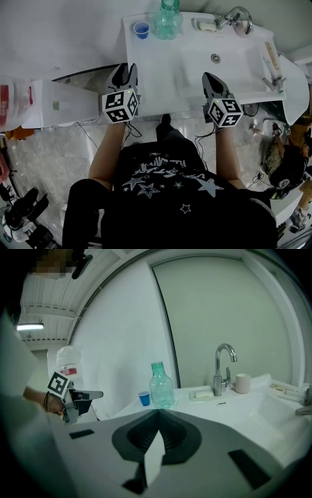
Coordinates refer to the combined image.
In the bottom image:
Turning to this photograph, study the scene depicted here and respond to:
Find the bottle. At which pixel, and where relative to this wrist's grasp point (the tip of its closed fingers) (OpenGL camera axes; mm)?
[162,387], offset (33, -22, -262)

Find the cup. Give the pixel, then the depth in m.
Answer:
[143, 398], 0.425 m

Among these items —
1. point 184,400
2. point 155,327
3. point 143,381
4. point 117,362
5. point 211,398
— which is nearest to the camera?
point 211,398

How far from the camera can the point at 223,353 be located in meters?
0.435

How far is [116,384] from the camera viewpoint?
70.7 centimetres

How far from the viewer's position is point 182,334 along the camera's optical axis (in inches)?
20.92

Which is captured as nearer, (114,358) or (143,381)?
(143,381)

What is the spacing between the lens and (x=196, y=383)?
0.538 m

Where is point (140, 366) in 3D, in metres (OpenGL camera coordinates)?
(-0.127, 0.052, -0.558)

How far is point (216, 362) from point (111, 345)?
87.3 centimetres

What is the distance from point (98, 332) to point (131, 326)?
2.151 ft

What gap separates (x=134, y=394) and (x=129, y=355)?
0.341 m

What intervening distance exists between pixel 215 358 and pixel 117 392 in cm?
87.7

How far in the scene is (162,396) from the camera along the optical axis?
36.5 cm

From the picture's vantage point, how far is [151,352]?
0.503 m

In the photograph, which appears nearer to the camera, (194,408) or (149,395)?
(194,408)

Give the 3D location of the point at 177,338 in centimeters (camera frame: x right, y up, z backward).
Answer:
(16.3, 27.6, -55.2)

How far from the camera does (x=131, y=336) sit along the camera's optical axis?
55.4 centimetres

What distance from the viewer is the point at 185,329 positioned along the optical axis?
1.698ft
